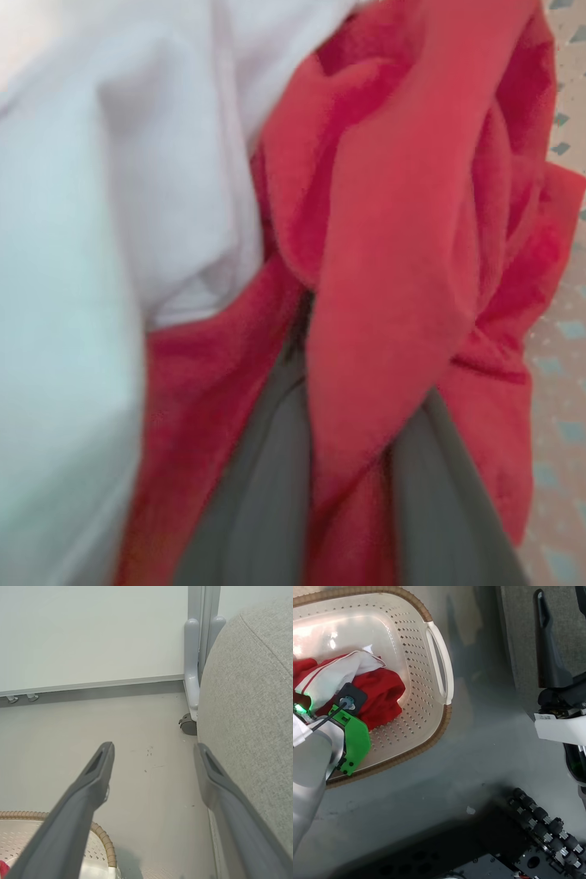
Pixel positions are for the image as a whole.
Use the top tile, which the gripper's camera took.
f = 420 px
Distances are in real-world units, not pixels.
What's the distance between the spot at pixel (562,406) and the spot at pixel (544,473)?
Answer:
Roughly 0.016 m in a straight line.
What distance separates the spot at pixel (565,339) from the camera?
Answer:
0.099 m, roughly.
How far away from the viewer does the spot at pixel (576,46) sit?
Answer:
Somewhere near 0.116 m.
